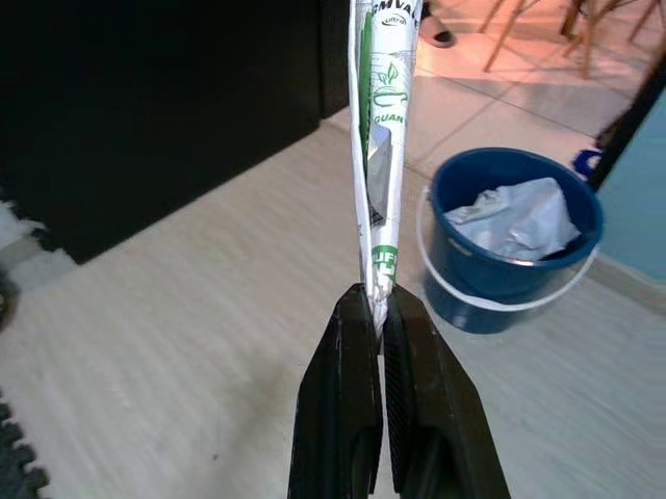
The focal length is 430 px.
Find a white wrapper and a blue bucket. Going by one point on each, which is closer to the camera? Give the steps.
White wrapper: pixel (391, 20), depth: about 11.2 cm
Blue bucket: pixel (482, 290), depth: about 75.2 cm
Depths: 11.2 < 75.2
Closer to the camera: white wrapper
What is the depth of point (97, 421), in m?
0.823
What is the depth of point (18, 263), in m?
1.057
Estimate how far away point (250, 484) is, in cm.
74.7
